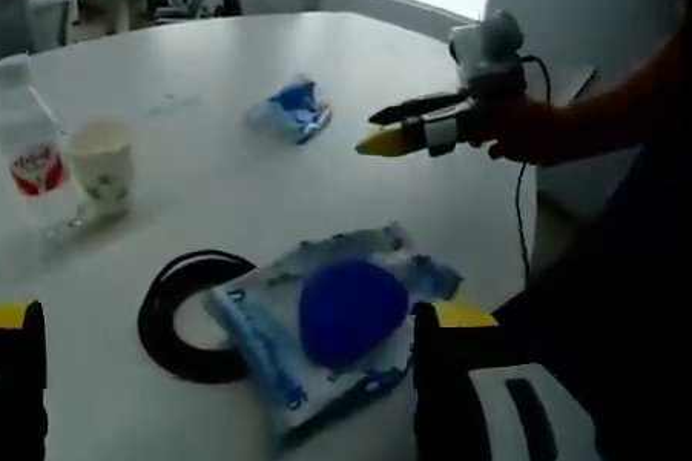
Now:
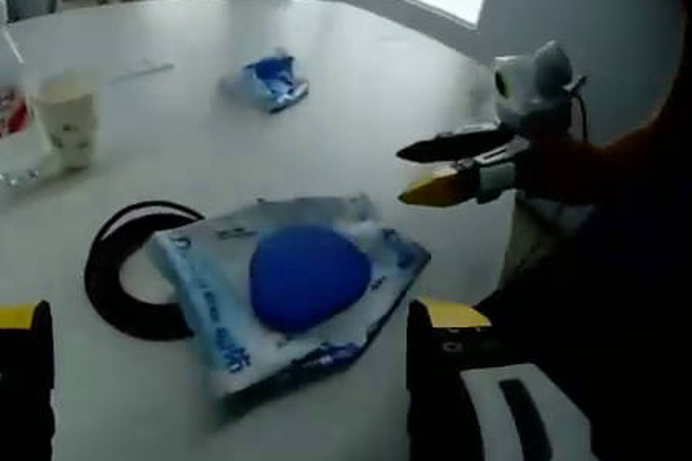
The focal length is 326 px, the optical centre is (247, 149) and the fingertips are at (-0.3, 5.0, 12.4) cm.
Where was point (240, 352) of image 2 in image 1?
[298, 391]
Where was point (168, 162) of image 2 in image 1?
[206, 205]
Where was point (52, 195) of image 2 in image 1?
[96, 248]
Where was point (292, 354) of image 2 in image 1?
[343, 386]
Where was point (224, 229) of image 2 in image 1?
[273, 277]
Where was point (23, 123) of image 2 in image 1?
[60, 179]
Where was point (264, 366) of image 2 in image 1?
[320, 400]
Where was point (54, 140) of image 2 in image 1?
[90, 191]
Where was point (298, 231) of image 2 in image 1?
[338, 268]
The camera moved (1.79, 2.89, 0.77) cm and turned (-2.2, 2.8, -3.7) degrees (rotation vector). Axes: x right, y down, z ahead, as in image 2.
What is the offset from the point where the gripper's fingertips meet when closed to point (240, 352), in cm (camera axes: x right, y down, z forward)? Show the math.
In image 1: (298, 391)
Lens distortion: too large to triangulate
Estimated depth: about 16.0 cm
Right of the camera: about -0.4 cm
Down from the camera: about 11.5 cm
From the fingertips = (right, down, depth) - fingertips = (-0.4, 11.5, 16.0) - (-0.3, 5.0, 12.4) = (-0.1, 6.5, 3.6) cm
Between the fingers? no
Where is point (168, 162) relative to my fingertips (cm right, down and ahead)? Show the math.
In image 1: (206, 205)
Lens distortion: small
With the camera's turn undone = (206, 205) rotated by (2.2, -2.8, 3.7) degrees = (187, 189)
Shift in y = 189 - 162 = 27 px
Pixels from centre = 189 - 149 = 40 px
Depth = (focal length * move down - pixels from centre * move ahead) / shift = (326 * 2.89 - 40 * 0.77) / 27 = (942.14 - 30.8) / 27 = 911.34 / 27 = 33.8 cm
Right of the camera: about -8.4 cm
Down from the camera: about 1.3 cm
From the fingertips = (right, down, depth) - fingertips = (-8.4, 1.3, 33.8) - (-0.3, 5.0, 12.4) = (-8.1, -3.7, 21.4) cm
Between the fingers? no
